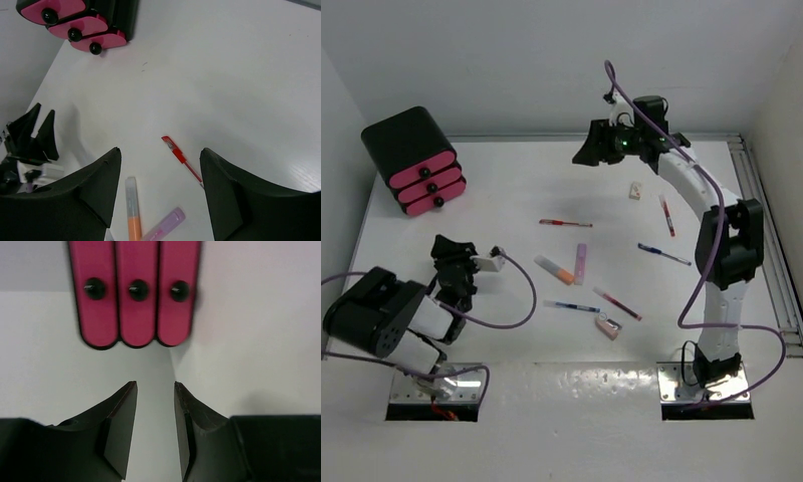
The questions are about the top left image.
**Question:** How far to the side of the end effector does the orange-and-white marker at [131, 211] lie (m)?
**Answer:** left: 0.059

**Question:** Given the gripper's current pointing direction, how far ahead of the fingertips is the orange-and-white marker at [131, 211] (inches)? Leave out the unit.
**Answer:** 1.6

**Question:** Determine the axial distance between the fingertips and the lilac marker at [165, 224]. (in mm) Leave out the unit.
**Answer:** 9

